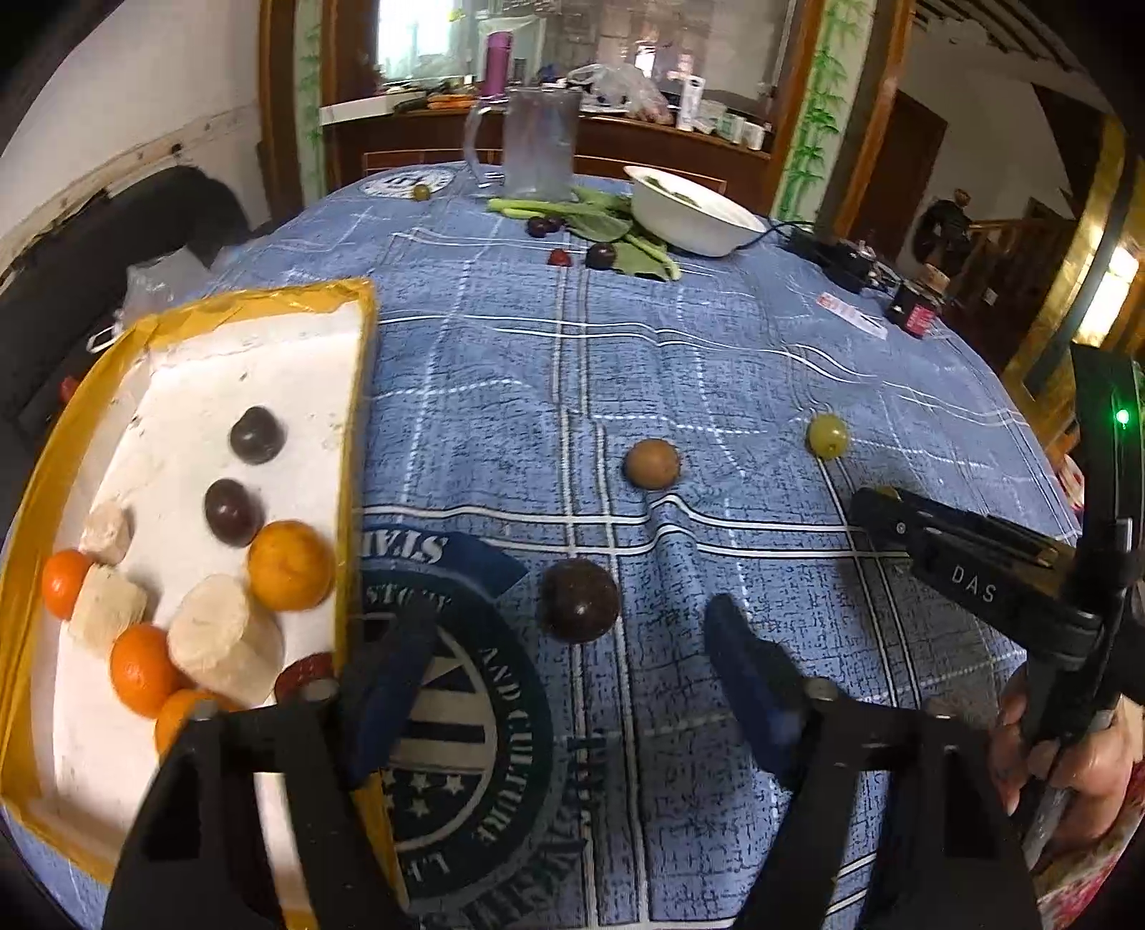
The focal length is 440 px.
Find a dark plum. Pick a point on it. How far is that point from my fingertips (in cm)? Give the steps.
Where the fingertips would meet: pixel (569, 597), depth ≈ 13.1 cm
Dark plum: pixel (578, 599), depth ≈ 13.7 cm
Ahead = object depth - fingertip depth = 13.7 - 13.1 = 0.6 cm
Right of the fingertips ≈ 0.3 cm
Down from the fingertips ≈ 0.3 cm
Distance = sqrt(ahead^2 + right^2 + down^2) = sqrt(0.6^2 + 0.3^2 + 0.3^2) = 0.7 cm
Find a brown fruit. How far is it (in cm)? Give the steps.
Location: (652, 463)
Edges: (622, 465), (680, 465)
Size in pixels = 680 - 622 = 58 px
Real size ≈ 2.4 cm
Depth = focal length * real size / size in pixels = 440 * 2.4 / 58 = 18.2 cm
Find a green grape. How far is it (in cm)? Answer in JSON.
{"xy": [827, 435], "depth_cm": 20.9}
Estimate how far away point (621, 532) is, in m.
0.175
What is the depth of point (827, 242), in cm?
42.9
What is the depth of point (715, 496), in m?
0.191
